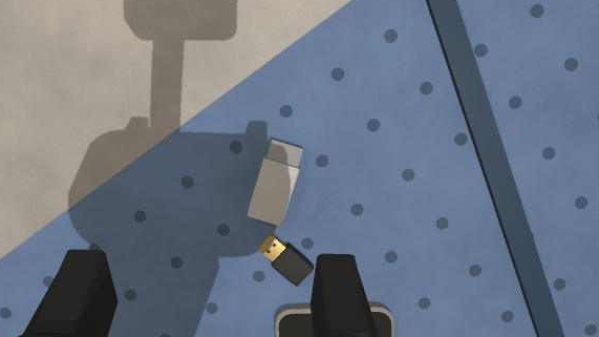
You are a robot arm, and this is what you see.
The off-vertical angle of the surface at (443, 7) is 90 degrees.
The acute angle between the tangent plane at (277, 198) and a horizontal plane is 0 degrees.
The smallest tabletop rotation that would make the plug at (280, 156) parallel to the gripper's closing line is 75 degrees.
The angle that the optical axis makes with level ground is 77 degrees.
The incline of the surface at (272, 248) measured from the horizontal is 0 degrees.
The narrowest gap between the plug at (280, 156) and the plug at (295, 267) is 0.8 cm.
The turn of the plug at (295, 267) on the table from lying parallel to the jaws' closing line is 40 degrees.
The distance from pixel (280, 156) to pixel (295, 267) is 6.5 cm.
